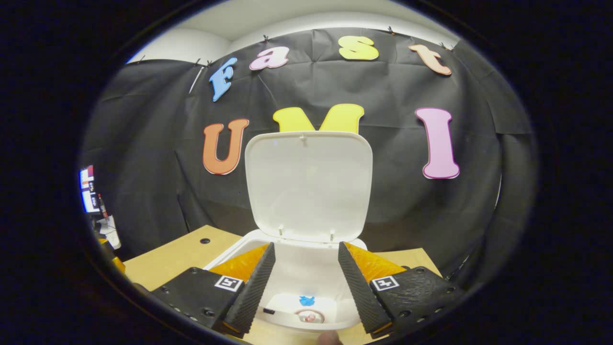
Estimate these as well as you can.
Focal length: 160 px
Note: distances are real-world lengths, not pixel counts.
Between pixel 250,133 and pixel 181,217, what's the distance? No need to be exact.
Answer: 0.85 m
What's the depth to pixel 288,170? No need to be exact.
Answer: 0.21 m
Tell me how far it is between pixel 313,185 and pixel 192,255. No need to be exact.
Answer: 0.67 m
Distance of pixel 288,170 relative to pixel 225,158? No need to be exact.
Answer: 0.57 m
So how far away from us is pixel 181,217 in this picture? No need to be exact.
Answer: 0.76 m
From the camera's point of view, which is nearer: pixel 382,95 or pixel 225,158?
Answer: pixel 382,95
